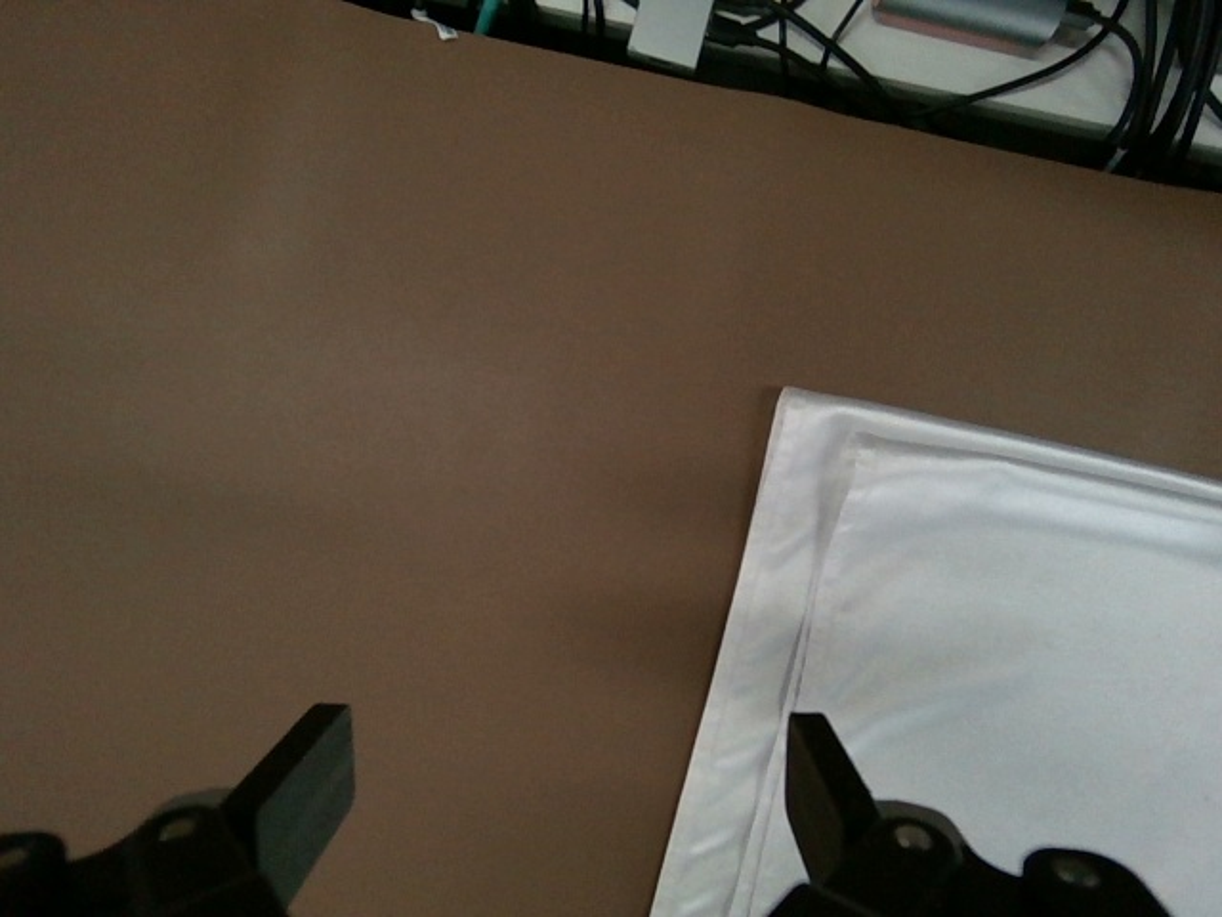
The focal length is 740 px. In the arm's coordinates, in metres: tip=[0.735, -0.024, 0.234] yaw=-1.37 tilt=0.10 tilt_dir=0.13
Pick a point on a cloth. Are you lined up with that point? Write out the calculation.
Cloth: pixel (990, 600)
Going straight down, the gripper lands at: (595, 589)
Error right in the picture ≈ 0.209 m
Error up in the picture ≈ -0.010 m
Picture right, in the arm's axes = (cos(yaw), sin(yaw)) = (cos(-1.37), sin(-1.37)) = (0.199, -0.980)
Picture up, in the arm's axes = (-sin(yaw), cos(yaw)) = (0.980, 0.199)
Move = error right × picture right + error up × picture up = 0.209 × (0.199, -0.980) + (-0.010) × (0.980, 0.199) = (0.032, -0.207) m
Target = tip + move = (0.735, -0.024) + (0.032, -0.207) = (0.767, -0.231) m
Distance to move = √(0.032² + (-0.207)²) = 0.209 m
Lined up (within 0.02 m)? 0.209 ≥ 0.02, so no
